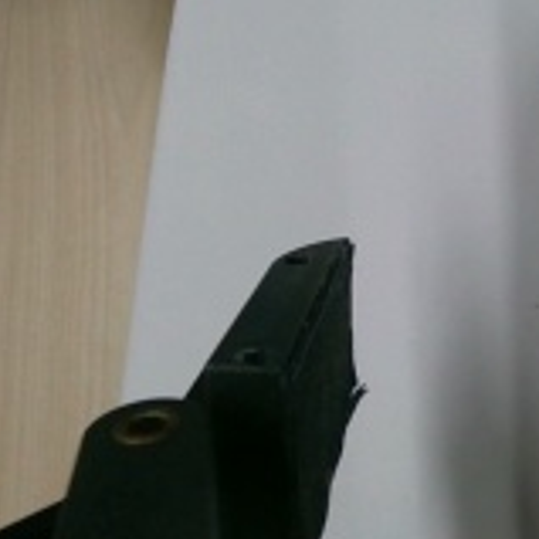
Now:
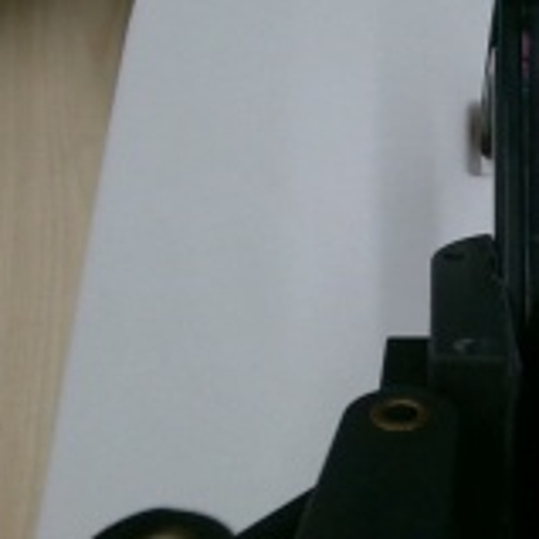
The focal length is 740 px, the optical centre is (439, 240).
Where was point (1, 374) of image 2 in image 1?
[51, 300]
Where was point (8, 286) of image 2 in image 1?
[52, 212]
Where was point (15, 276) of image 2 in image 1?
[59, 202]
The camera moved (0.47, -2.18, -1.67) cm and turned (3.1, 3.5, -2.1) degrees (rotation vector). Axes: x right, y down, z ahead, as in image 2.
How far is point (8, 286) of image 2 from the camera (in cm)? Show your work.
Same point in image 1: (52, 212)
Lens distortion: small
With the camera's turn undone = (52, 212) rotated by (-3.1, -3.5, 2.1) degrees = (-6, 236)
Shift in y = 236 - 286 = -50 px
Pixels from centre = 236 - 240 = -4 px
Depth = (focal length * move down - pixels from centre * move ahead) / shift = (740 * (-2.18) - (-4) * (-1.67)) / (-50) = (-1613.2 - 6.68) / (-50) = -1619.88 / (-50) = 32.4 cm
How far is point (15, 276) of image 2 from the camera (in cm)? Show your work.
Same point in image 1: (59, 202)
Lens distortion: small
With the camera's turn undone = (59, 202) rotated by (-3.1, -3.5, 2.1) degrees = (2, 226)
Shift in y = 226 - 276 = -50 px
Pixels from centre = 226 - 240 = -14 px
Depth = (focal length * move down - pixels from centre * move ahead) / shift = (740 * (-2.18) - (-14) * (-1.67)) / (-50) = (-1613.2 - 23.38) / (-50) = -1636.58 / (-50) = 32.7 cm
